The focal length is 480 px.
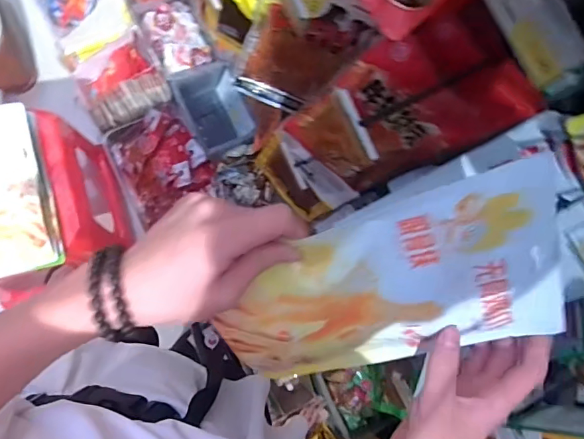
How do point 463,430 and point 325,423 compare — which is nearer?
point 463,430

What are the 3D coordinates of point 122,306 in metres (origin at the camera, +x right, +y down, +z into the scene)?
(-0.103, 0.053, 0.280)

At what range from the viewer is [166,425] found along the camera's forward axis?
0.355 metres

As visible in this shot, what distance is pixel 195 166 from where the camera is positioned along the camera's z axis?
1.141 metres

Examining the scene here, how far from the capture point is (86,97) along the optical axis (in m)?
1.302

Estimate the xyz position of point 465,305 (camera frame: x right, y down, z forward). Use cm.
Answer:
(12.1, 6.2, 35.4)

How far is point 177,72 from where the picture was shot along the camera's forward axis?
3.968 feet

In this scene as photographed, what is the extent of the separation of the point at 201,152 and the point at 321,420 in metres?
0.723

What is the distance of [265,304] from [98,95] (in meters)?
1.156

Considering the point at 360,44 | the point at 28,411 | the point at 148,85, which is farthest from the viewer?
the point at 148,85

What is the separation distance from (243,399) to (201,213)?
11.16 inches

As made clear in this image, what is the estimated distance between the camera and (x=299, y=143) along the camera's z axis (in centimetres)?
78.0

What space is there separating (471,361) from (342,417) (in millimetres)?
837

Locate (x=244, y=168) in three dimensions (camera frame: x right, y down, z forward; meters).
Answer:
(-0.128, -0.133, 1.279)

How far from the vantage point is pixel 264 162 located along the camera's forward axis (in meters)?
1.055

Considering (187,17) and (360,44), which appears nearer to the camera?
(360,44)

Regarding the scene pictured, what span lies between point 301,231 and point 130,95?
1021 mm

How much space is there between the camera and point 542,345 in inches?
14.66

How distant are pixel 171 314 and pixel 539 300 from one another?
0.833 ft

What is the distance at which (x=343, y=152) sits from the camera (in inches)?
29.54

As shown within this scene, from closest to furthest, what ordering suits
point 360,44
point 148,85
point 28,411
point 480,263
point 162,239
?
1. point 162,239
2. point 480,263
3. point 28,411
4. point 360,44
5. point 148,85

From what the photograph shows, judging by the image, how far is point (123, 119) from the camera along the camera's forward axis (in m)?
1.173

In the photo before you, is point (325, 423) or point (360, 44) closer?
point (360, 44)
